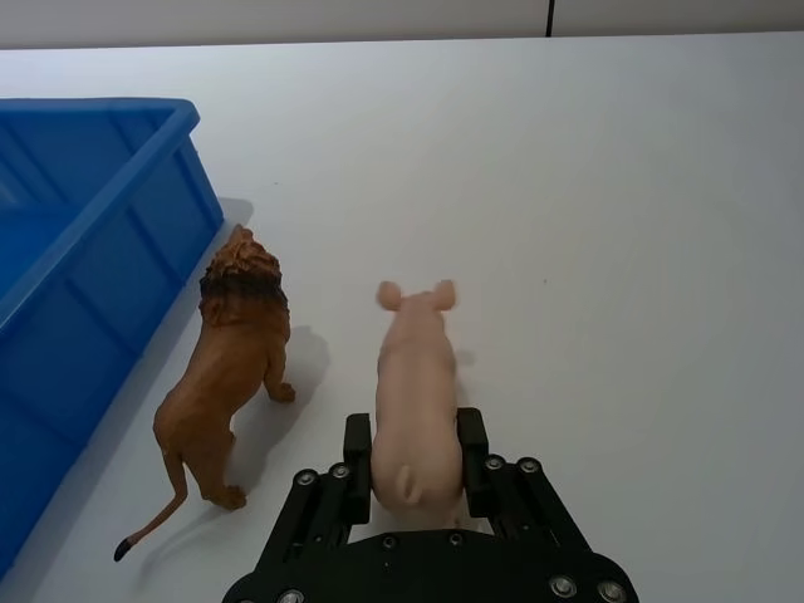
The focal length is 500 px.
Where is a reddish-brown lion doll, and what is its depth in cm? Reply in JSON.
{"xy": [234, 366], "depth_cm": 17.6}
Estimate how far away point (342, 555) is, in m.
0.107
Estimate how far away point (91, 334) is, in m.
0.208
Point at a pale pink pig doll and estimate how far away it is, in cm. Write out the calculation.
Position in the image: (417, 400)
Edge pixels: (375, 406), (457, 403)
Span in pixels = sqrt((457 - 375)^2 + (406 - 403)^2) = 82 px
Real span: about 2.7 cm
Distance = focal length * real span / span in pixels = 500 * 2.7 / 82 = 16.5 cm
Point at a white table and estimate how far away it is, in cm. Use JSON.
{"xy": [630, 190], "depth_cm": 28.5}
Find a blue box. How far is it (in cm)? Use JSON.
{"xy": [76, 288], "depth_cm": 19.7}
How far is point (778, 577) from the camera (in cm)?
16.0
